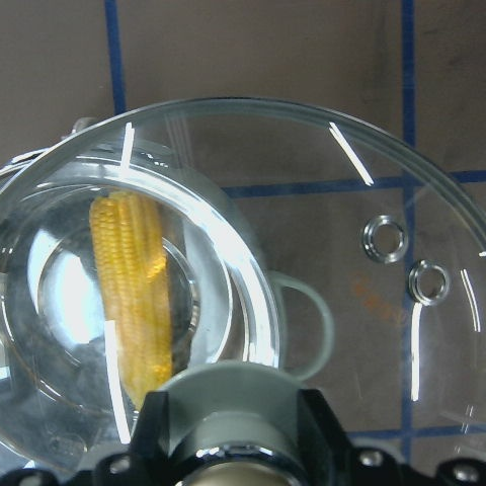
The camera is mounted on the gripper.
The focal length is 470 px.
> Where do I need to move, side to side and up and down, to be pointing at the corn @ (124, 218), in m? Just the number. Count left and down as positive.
0.055, -0.062
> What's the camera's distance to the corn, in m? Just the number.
0.274
